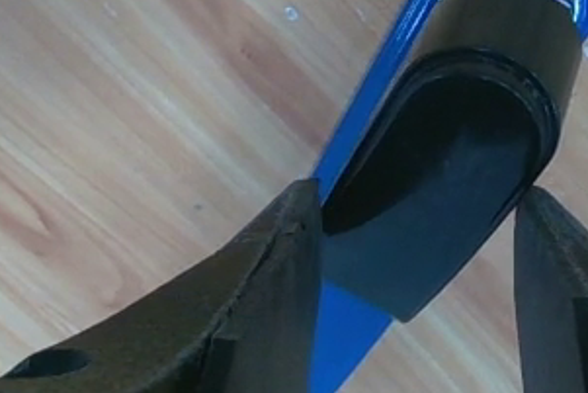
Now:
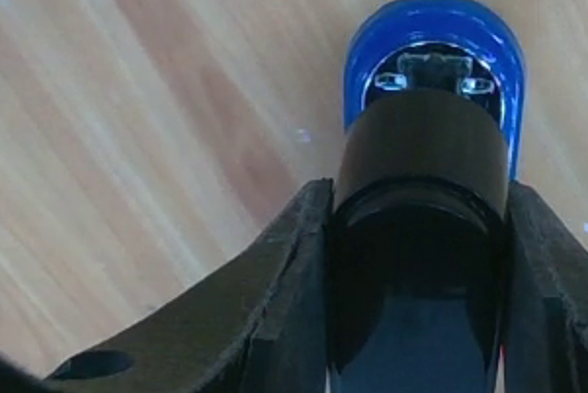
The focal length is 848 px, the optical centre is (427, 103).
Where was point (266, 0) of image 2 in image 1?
out of view
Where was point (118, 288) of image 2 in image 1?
[163, 194]
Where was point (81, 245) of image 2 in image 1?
[119, 159]
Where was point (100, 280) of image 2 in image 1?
[145, 189]
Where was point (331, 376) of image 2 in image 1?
moved
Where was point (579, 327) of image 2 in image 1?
on the gripper
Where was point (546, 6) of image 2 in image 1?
out of view
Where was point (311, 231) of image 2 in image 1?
on the gripper
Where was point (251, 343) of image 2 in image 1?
on the gripper
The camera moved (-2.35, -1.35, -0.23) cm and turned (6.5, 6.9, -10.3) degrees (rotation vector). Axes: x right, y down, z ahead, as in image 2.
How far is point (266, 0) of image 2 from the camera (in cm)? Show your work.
Same point in image 1: out of view, so can't triangulate
Depth by eye ~ 18.2 cm
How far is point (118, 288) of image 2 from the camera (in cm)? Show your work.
Same point in image 1: (163, 194)
Lens distortion: small
With the camera's turn undone = (163, 194) rotated by (-6.5, -6.9, 10.3) degrees = (19, 237)
Disparity in x = 19 - 118 = -99 px
Pixels from centre = 19 - 427 = -408 px
Depth = (focal length * move right - pixels from centre * move ahead) / disparity = (848 * (-2.35) - (-408) * (-0.23)) / (-99) = (-1992.8 - 93.84) / (-99) = -2086.64 / (-99) = 21.1 cm
